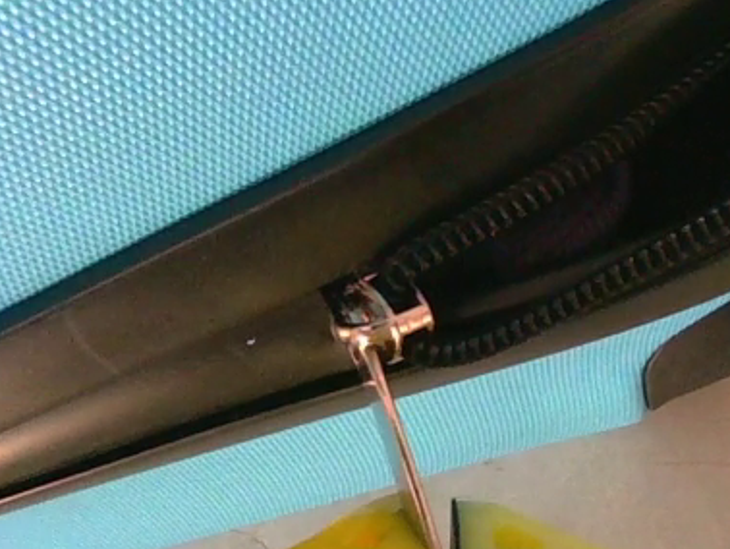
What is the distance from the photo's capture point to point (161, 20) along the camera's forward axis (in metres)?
0.065

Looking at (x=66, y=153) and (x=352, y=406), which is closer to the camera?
(x=66, y=153)

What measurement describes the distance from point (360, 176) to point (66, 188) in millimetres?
28

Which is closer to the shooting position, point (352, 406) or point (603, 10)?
point (603, 10)

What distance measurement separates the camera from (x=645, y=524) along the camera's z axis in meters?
0.162

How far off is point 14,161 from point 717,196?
0.232 ft

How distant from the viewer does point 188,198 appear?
3.07 inches

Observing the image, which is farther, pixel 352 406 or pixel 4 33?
pixel 352 406

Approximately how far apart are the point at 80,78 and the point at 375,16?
2.6cm

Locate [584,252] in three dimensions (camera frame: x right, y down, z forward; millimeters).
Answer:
(24, -2, 82)

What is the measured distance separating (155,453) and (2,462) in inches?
0.72

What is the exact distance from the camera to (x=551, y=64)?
7.0 cm

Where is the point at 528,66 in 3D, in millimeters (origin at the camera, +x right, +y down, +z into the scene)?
(15, -20, 70)

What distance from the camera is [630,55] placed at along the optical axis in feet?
0.235

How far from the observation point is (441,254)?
80 millimetres

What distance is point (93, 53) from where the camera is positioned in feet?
0.217

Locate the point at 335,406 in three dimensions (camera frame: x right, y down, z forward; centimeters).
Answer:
(-0.4, 1.7, 10.0)

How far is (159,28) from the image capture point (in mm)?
65

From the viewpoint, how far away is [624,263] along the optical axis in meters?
0.081

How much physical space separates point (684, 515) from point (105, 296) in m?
0.133

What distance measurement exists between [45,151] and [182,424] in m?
0.041
